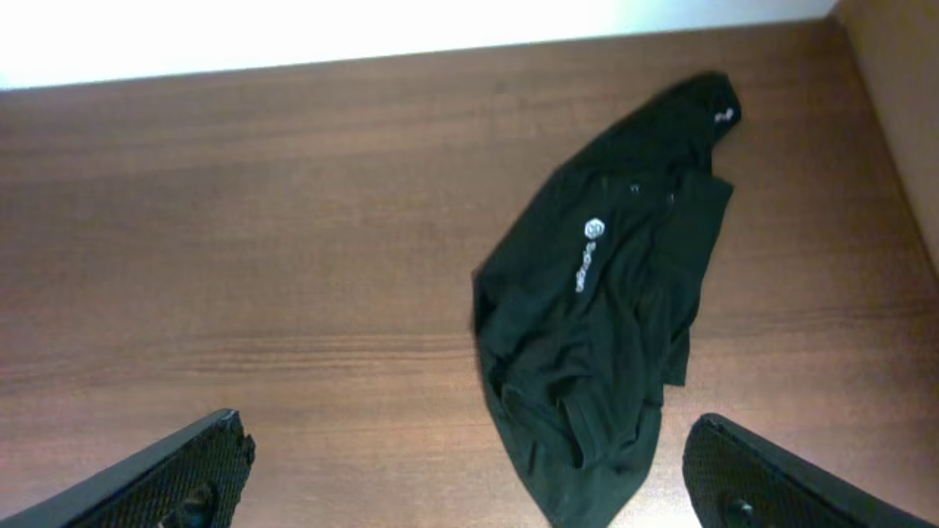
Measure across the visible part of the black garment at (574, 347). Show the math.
Actual size ≈ 47.4 cm
Opposite edges: (536, 501), (633, 113)
Size in pixels = √((633 − 536)² + (501 − 113)²) = 400 px
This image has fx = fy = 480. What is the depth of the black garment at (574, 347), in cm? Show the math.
Depth = focal length × actual size ÷ size in pixels = 480 × 47.4 ÷ 400 = 56.9 cm
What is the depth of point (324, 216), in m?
0.59
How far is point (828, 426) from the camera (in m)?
0.49
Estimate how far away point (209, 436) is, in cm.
8.2
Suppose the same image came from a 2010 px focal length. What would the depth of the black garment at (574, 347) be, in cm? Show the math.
Depth = focal length × actual size ÷ size in pixels = 2010 × 47.4 ÷ 400 = 238.2 cm
